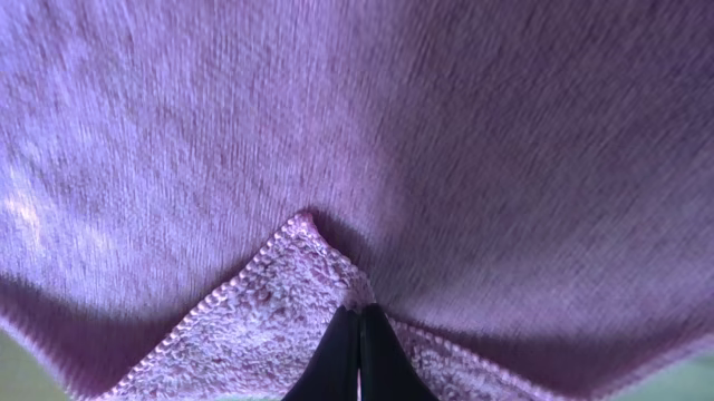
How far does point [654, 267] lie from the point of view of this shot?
In camera coordinates, point [654, 267] has a depth of 0.088 m.

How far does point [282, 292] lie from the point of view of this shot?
In camera coordinates, point [282, 292] has a depth of 0.097 m.

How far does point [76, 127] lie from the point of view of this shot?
In camera coordinates, point [76, 127] has a depth of 0.081 m.

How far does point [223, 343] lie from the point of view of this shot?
In camera coordinates, point [223, 343] has a depth of 0.110 m.

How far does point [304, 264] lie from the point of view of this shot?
In camera coordinates, point [304, 264] has a depth of 0.092 m.

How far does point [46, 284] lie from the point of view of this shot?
In camera coordinates, point [46, 284] has a depth of 0.110 m.

